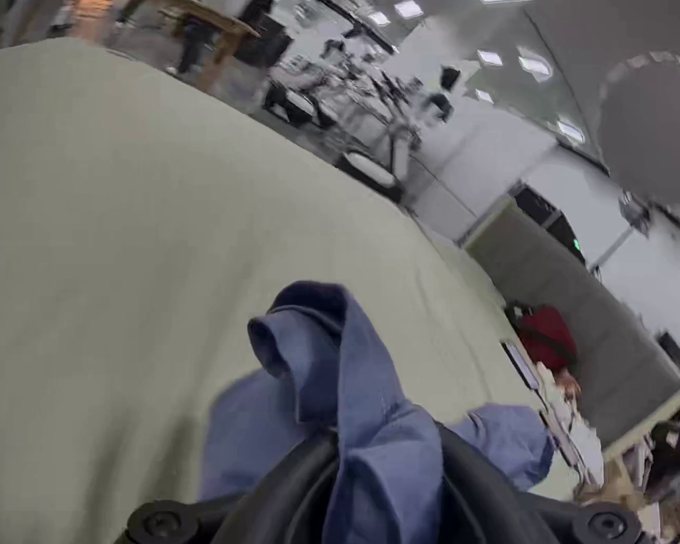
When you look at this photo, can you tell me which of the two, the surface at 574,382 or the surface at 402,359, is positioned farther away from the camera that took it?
the surface at 574,382
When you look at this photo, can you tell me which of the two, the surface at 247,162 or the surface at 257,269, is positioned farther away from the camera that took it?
the surface at 247,162
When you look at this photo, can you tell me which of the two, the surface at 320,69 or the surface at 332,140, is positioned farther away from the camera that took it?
the surface at 332,140
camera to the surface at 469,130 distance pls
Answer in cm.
around 312.1 centimetres
